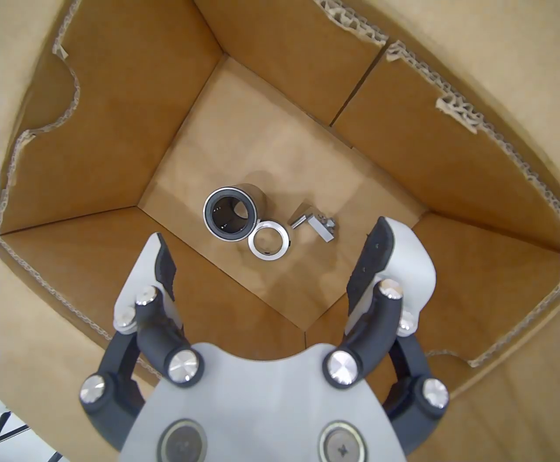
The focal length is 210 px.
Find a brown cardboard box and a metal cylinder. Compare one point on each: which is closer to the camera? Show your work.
Brown cardboard box: pixel (134, 110), depth ~ 17.8 cm
Metal cylinder: pixel (234, 211), depth ~ 25.0 cm
Depths: 17.8 < 25.0
Closer: brown cardboard box
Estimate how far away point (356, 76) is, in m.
0.113
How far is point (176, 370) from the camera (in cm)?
5.4
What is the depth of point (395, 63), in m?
0.084
